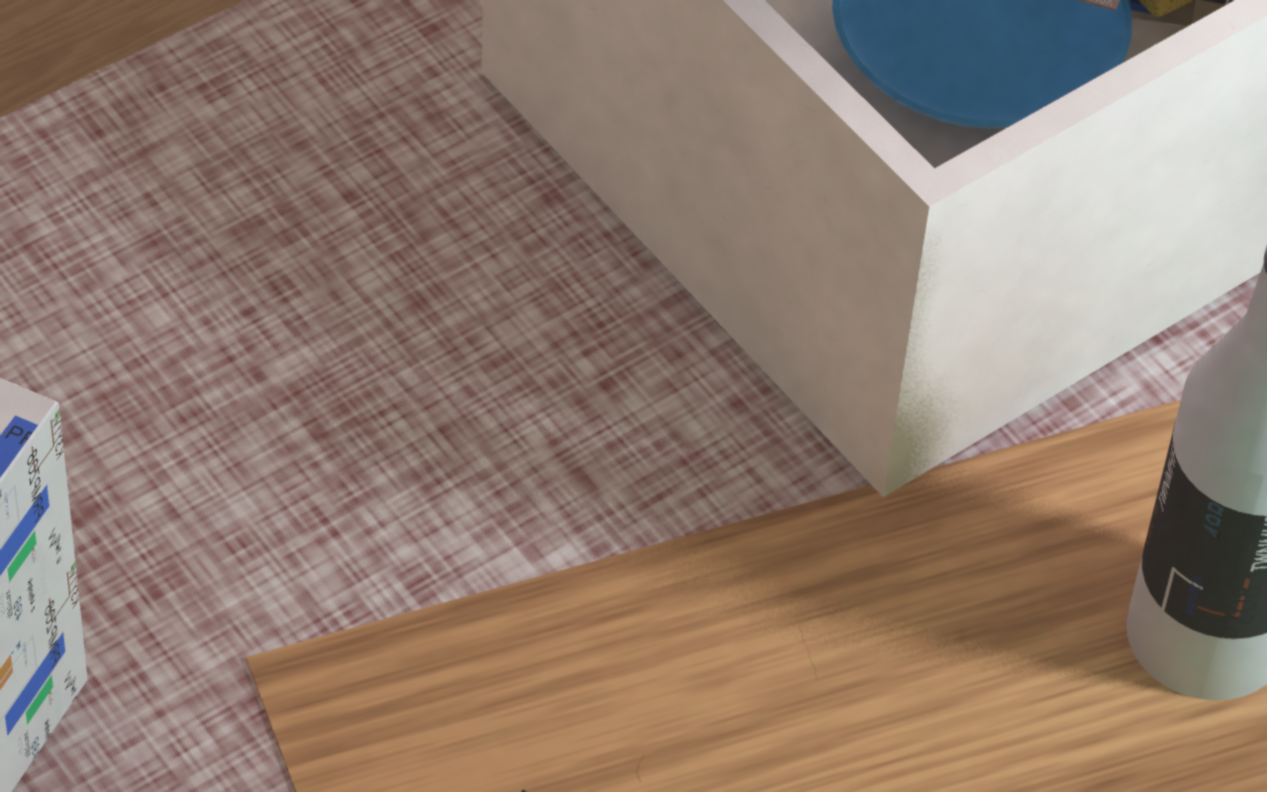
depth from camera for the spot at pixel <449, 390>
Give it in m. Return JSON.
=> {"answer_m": 1.59}
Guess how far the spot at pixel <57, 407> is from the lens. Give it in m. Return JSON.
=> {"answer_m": 1.37}
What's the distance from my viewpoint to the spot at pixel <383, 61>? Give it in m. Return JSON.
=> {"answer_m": 1.69}
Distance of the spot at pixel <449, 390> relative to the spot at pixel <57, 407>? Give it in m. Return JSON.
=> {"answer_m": 0.25}
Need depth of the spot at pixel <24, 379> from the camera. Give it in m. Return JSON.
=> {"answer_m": 1.58}
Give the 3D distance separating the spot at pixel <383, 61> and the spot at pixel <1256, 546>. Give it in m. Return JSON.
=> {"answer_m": 0.45}
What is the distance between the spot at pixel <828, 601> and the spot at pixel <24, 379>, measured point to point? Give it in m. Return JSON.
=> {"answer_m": 0.32}
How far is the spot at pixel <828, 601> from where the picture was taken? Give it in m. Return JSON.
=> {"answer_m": 1.54}
